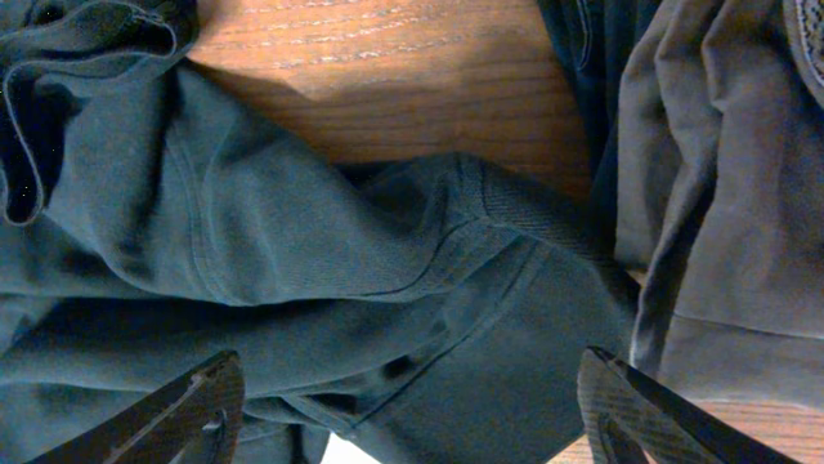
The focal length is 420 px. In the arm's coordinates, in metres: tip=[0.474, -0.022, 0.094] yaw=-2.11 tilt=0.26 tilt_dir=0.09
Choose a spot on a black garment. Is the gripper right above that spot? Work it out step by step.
Black garment: at (410, 290)
Spot straight below the gripper: (439, 272)
Error right in the picture ~ -0.012 m
Error up in the picture ~ -0.009 m
Picture right, in the arm's axes = (cos(yaw), sin(yaw)) = (cos(-2.11), sin(-2.11)) = (-0.513, -0.858)
Picture up, in the arm's axes = (-sin(yaw), cos(yaw)) = (0.858, -0.513)
Move = error right * picture right + error up * picture up = -0.012 * (-0.513, -0.858) + (-0.009) * (0.858, -0.513) = (-0.002, 0.015) m
New position = tip + move = (0.474, -0.022) + (-0.002, 0.015) = (0.472, -0.007) m
Distance to move = sqrt((-0.002)**2 + 0.015**2) = 0.015 m
Lined up (within 0.02 m)? 0.015 < 0.02, so yes
